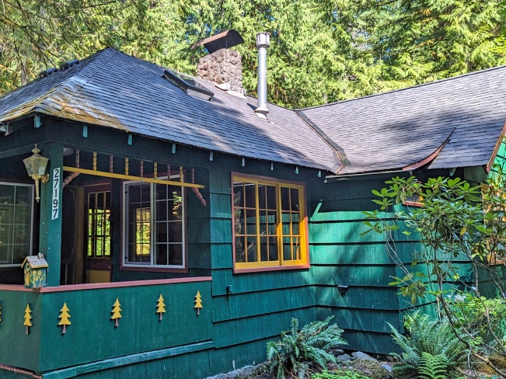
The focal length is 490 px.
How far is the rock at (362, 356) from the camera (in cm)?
707.6
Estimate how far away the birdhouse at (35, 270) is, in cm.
448.4
